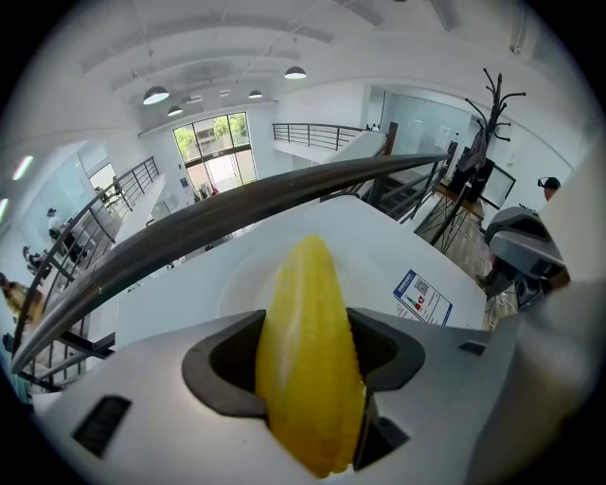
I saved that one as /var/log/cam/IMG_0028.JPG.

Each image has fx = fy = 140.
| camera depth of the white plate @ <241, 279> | 14 centimetres. |
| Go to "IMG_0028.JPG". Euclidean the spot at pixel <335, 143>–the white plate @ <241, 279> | 529 centimetres. |
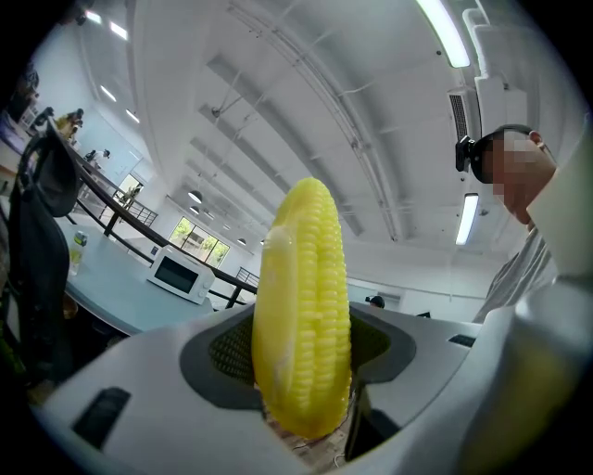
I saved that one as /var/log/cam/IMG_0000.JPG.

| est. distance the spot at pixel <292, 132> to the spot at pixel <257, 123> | 90 centimetres. |
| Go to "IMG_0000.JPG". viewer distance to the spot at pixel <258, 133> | 278 centimetres. |
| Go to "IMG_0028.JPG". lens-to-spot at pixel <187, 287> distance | 14 centimetres. |
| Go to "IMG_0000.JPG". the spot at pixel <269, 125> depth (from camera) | 225 centimetres. |
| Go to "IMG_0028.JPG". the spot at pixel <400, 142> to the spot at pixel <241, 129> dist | 682 centimetres. |
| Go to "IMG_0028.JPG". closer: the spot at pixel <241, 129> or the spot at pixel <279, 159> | The spot at pixel <241, 129>. |
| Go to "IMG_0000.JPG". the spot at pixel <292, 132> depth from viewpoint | 240 centimetres. |
